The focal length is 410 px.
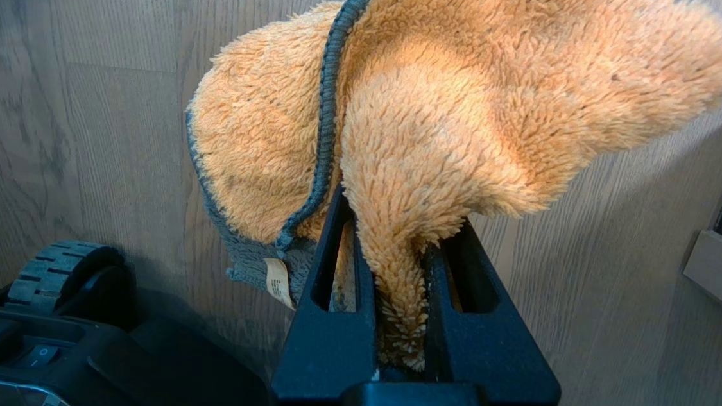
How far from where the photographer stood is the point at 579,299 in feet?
1.639

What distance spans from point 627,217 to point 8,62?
2.342 ft

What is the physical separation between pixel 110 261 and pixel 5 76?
0.780 ft

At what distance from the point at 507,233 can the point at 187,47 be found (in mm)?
407

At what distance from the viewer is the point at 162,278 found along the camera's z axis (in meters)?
0.523

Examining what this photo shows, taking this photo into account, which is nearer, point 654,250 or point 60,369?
point 60,369

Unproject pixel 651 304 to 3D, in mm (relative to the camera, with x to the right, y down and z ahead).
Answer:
(354, 124, 504)

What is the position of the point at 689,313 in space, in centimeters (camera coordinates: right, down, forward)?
(40.4, 13.6, 50.9)

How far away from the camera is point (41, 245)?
520 millimetres

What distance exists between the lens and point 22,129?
47.4cm

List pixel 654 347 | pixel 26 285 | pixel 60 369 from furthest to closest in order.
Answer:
pixel 654 347, pixel 26 285, pixel 60 369

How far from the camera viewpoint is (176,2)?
42.1 cm

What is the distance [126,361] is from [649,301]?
0.574 meters

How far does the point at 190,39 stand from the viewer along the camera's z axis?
0.431 m

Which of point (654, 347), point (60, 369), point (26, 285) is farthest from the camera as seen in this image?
point (654, 347)

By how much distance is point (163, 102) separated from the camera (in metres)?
0.455

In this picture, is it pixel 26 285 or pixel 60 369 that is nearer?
pixel 60 369

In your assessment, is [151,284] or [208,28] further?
[151,284]

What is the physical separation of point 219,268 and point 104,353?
0.181m

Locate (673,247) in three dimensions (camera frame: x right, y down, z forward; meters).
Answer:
(0.364, 0.052, 0.481)

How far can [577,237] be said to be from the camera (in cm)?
47.2

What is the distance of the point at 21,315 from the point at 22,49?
296 millimetres

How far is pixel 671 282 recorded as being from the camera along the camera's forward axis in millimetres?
496
